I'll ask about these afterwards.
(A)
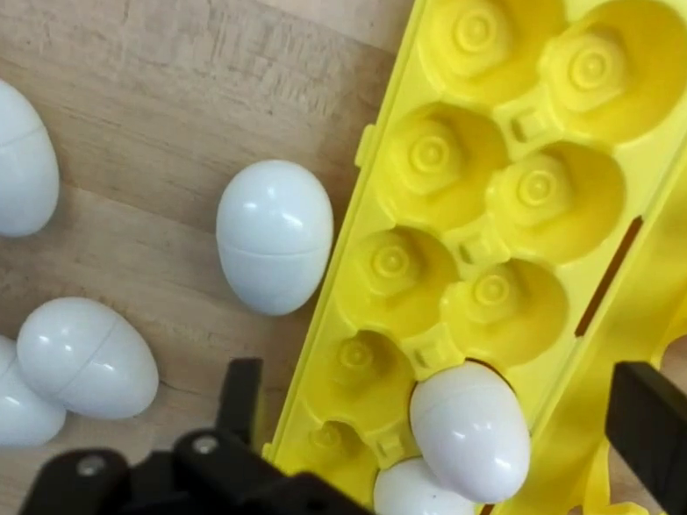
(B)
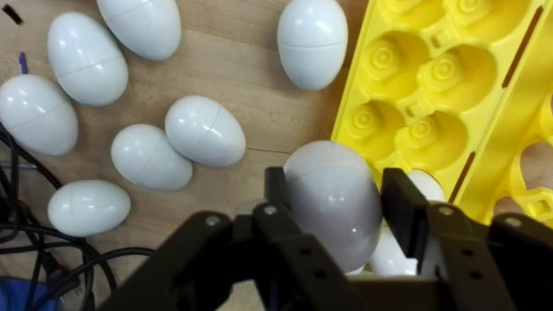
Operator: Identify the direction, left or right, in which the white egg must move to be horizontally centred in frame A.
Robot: left
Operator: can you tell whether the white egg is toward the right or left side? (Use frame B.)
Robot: left
